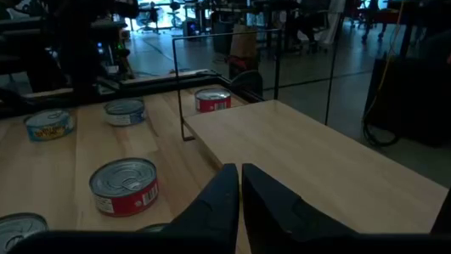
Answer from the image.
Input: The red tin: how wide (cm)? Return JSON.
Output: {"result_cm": 7.6}
